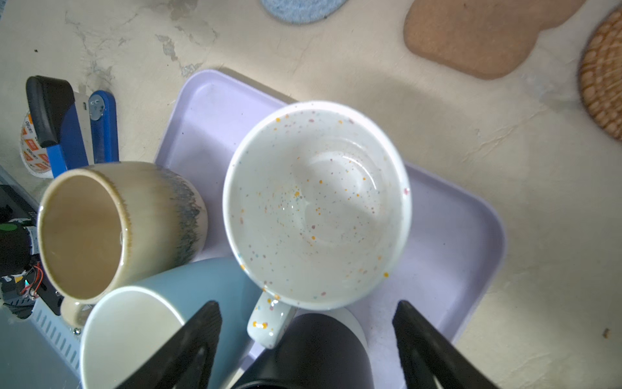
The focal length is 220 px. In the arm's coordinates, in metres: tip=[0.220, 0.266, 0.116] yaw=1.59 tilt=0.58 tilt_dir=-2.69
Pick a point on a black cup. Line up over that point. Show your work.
Black cup: at (303, 350)
Going straight down, the gripper lands at: (308, 310)
Error right in the image: about -0.006 m
Error up in the image: about -0.025 m
Image right, in the arm's axes = (cos(yaw), sin(yaw)) = (cos(1.59), sin(1.59)) = (-0.019, 1.000)
Image up, in the arm's axes = (-sin(yaw), cos(yaw)) = (-1.000, -0.019)
Move = error right * image right + error up * image up = -0.006 * (-0.019, 1.000) + (-0.025) * (-1.000, -0.019) = (0.025, -0.006) m
New position = tip + move = (0.220, 0.266) + (0.025, -0.006) = (0.245, 0.260) m
Distance to move = sqrt(0.025^2 + (-0.006)^2) = 0.026 m
Already lined up (within 0.02 m)? 0.026 >= 0.02, so no
